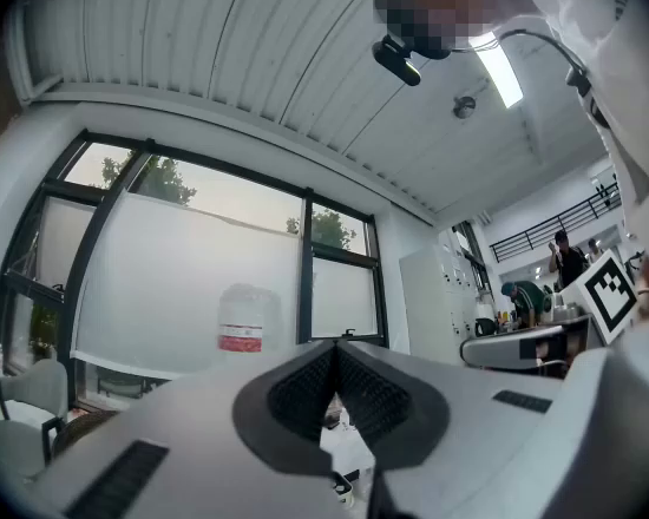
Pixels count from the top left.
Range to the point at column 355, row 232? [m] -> Estimated at 2.131 m.
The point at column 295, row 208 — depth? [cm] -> Close to 177.0 cm.
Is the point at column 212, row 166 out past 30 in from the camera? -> yes
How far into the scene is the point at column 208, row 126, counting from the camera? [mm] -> It's roughly 1152 mm from the lens.
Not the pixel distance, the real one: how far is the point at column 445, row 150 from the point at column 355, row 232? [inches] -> 57.0 in or so.
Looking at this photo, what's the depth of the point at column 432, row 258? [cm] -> Its depth is about 146.8 cm.
